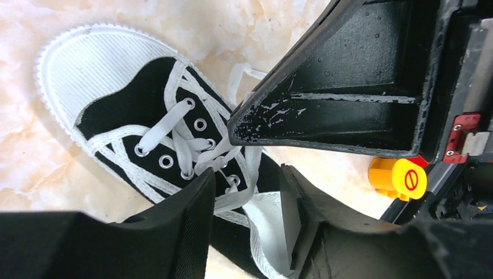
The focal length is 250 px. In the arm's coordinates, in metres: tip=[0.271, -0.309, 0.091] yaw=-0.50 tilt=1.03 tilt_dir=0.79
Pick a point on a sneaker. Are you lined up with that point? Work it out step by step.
Sneaker: pixel (138, 107)
Going straight down, the gripper lands at: (242, 171)
Gap right in the picture ~ -0.062 m
Gap up in the picture ~ 0.040 m
Picture right, in the arm's axes = (cos(yaw), sin(yaw)) = (cos(-0.50), sin(-0.50)) = (0.878, -0.479)
Picture up, in the arm's axes = (-sin(yaw), cos(yaw)) = (0.479, 0.878)
Move = gap right * picture right + gap up * picture up = -0.062 * (0.878, -0.479) + 0.040 * (0.479, 0.878) = (-0.035, 0.065) m
Target = tip + move = (0.271, -0.309) + (-0.035, 0.065) = (0.236, -0.244) m
Distance to move = sqrt((-0.035)**2 + 0.065**2) = 0.074 m
Lined up (within 0.02 m)? 0.074 >= 0.02, so no
